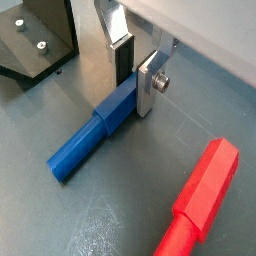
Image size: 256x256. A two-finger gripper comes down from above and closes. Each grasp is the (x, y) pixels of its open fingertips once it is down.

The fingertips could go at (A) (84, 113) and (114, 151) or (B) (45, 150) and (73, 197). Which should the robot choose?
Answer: A

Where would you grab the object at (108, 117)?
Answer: [[90, 105], [126, 142]]

